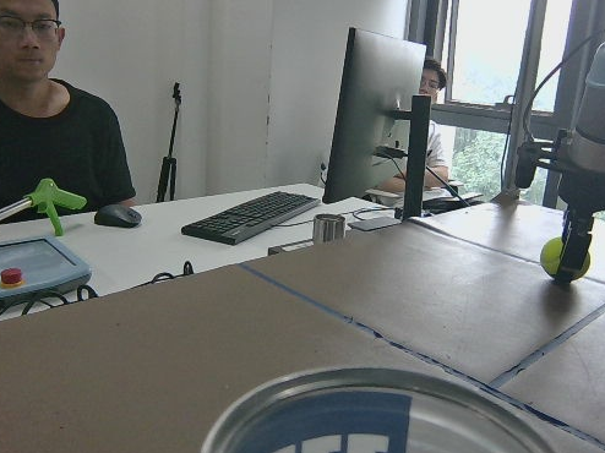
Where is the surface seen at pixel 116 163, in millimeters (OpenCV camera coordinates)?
(-470, -160, 1453)

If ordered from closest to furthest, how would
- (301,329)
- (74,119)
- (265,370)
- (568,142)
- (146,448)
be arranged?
(146,448), (265,370), (301,329), (568,142), (74,119)

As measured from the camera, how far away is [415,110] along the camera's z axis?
118.8 cm

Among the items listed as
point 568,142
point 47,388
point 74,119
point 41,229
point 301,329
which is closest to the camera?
point 47,388

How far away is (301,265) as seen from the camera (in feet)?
2.78

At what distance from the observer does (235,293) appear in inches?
28.82

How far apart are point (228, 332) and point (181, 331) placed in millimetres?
50

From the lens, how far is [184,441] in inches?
17.72

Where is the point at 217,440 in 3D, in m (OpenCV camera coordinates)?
(-0.067, 0.168, 0.454)

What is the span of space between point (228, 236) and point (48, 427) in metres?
0.75

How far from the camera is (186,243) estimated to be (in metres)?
1.18

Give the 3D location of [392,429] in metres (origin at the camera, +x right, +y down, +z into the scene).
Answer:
(0.075, 0.169, 0.478)

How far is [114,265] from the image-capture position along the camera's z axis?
1.04 meters

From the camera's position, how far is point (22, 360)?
54.7 centimetres

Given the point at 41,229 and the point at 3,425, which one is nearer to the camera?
the point at 3,425

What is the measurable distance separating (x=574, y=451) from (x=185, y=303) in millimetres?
439

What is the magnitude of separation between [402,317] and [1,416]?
42.7 cm

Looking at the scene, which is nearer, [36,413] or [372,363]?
[36,413]

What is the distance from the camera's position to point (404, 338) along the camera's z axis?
2.087ft

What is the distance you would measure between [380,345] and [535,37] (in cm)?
90.9

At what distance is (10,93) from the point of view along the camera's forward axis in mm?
1258

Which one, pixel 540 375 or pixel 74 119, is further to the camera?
pixel 74 119

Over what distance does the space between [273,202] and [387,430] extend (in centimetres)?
103.3
